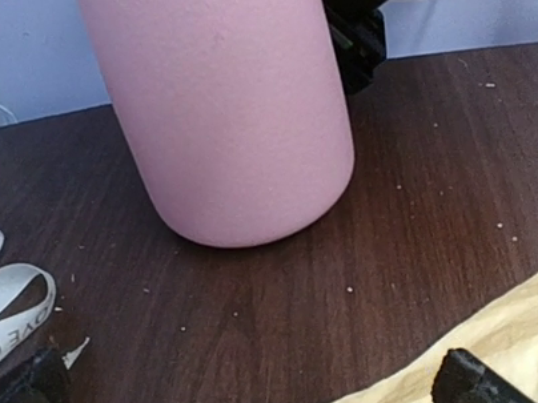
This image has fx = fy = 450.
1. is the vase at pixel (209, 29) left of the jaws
Yes
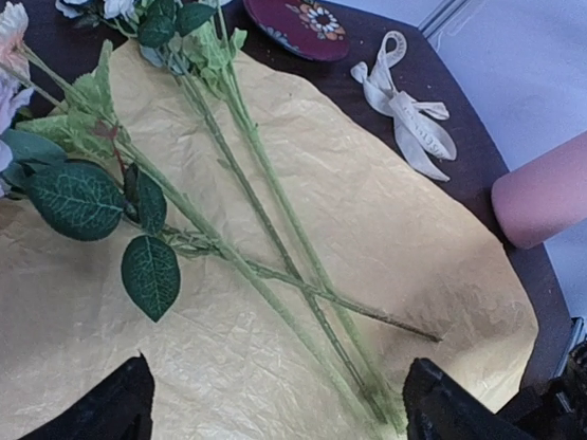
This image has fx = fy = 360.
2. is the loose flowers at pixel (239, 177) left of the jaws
Yes
